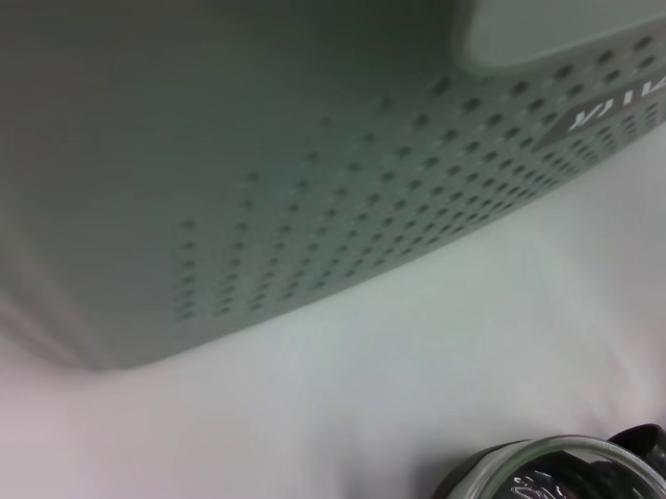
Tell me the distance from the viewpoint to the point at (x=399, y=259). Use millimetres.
210 millimetres

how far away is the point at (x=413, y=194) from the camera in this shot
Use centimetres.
14.5 centimetres

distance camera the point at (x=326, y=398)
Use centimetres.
21.2 centimetres

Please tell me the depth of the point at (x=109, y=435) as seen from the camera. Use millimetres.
195 millimetres

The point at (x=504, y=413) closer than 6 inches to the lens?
no

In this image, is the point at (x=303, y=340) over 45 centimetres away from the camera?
no

